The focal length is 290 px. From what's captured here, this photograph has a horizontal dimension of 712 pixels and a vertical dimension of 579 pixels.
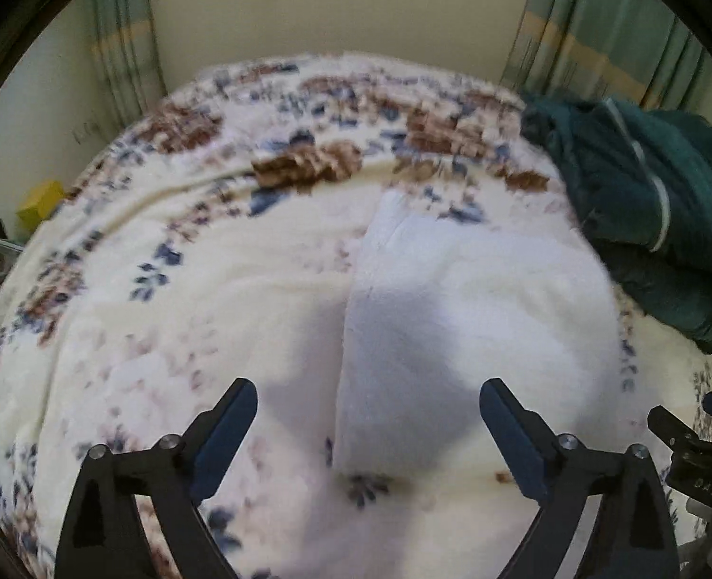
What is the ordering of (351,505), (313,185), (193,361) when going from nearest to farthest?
(351,505) → (193,361) → (313,185)

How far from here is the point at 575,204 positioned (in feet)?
1.14

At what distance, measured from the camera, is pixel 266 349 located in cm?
23.9

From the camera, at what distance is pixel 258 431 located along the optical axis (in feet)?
0.66

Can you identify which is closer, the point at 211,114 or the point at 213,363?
the point at 213,363

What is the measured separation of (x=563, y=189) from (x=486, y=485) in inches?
18.60

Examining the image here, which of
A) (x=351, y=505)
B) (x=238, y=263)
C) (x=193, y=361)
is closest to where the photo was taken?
(x=351, y=505)

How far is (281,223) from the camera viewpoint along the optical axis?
31.2 centimetres

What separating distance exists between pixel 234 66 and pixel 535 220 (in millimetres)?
924

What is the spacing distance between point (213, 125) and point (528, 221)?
55.2cm

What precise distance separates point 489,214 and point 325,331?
260mm

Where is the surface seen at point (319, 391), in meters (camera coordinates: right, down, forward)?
(-0.030, 0.083, 0.225)

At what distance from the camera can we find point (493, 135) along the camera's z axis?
0.46 metres

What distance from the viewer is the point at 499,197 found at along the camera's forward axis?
1.187 ft

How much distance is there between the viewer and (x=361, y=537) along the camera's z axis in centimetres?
16.2

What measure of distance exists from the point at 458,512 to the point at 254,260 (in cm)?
30.3

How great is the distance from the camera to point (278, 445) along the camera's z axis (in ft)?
0.65

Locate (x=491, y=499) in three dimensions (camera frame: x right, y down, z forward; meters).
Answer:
(0.114, 0.179, 0.179)

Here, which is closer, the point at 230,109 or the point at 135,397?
the point at 135,397

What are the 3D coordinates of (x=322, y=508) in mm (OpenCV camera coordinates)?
(-27, 166, 174)

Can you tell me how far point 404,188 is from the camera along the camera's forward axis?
13.95 inches

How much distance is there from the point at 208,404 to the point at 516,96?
985 millimetres
